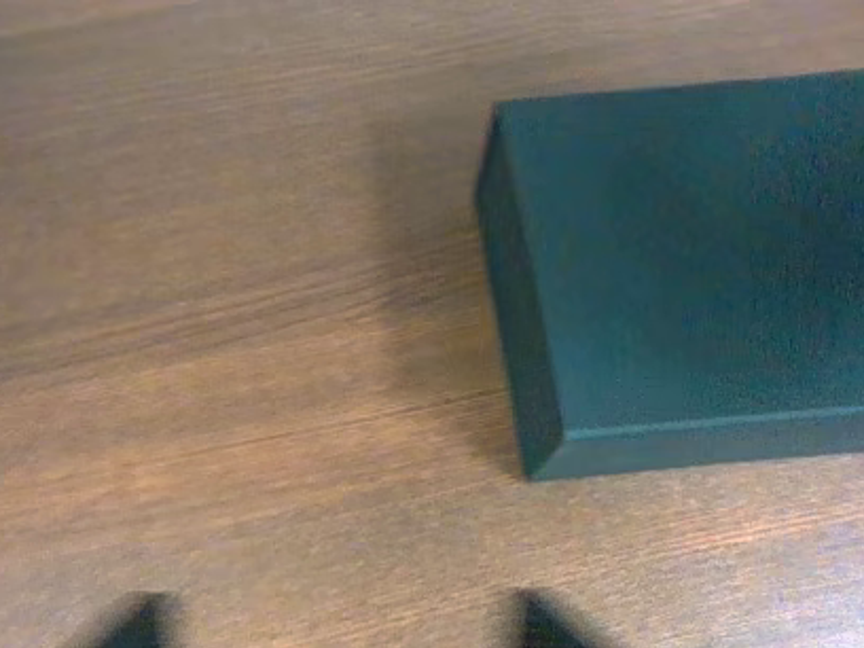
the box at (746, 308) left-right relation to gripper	Right.
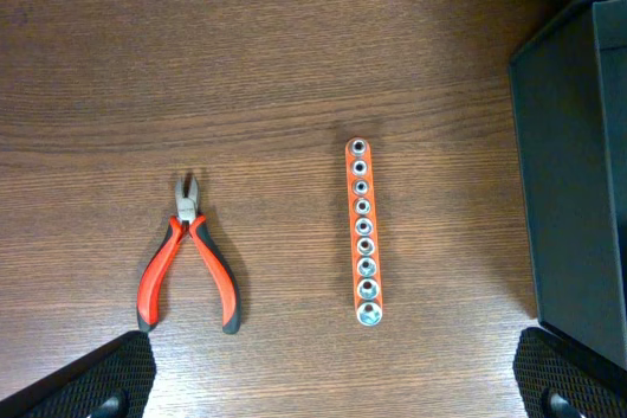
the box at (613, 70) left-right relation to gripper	Right.
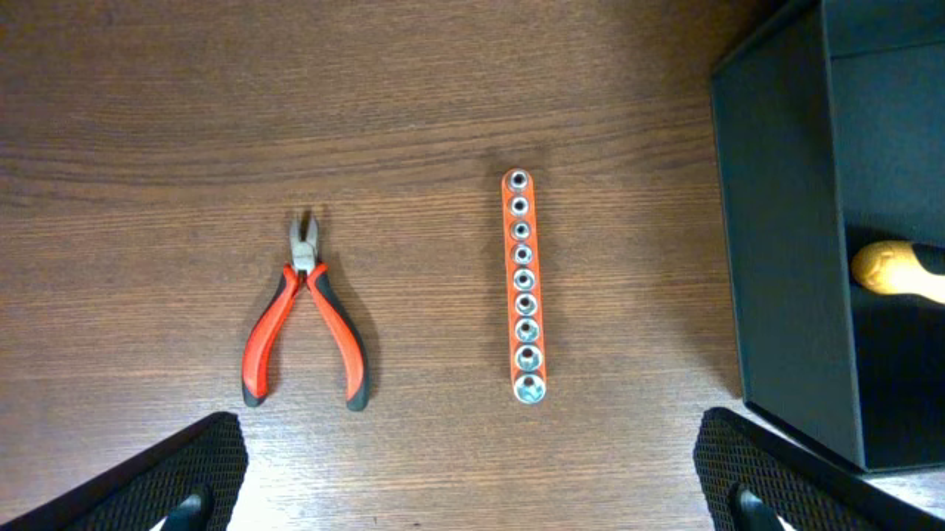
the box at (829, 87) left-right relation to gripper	Right.
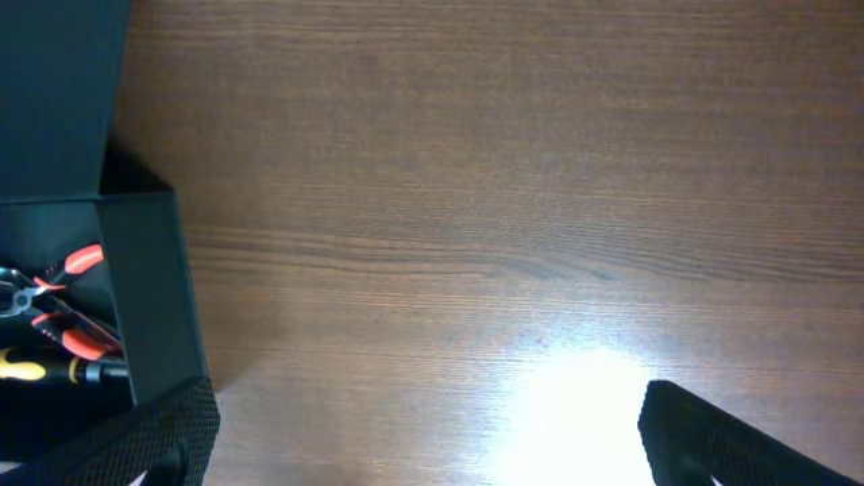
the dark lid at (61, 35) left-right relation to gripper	Left.
